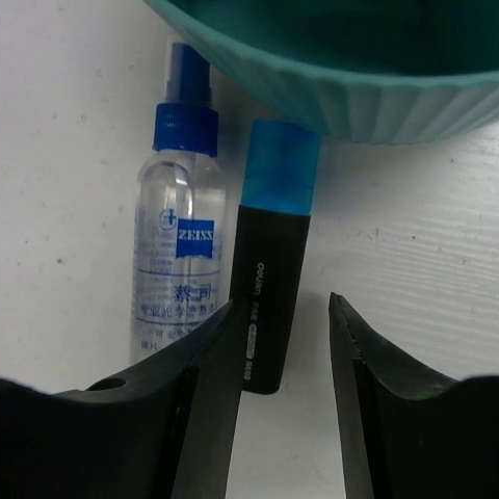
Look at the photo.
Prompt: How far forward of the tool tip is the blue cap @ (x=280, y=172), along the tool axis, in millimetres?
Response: 35 millimetres

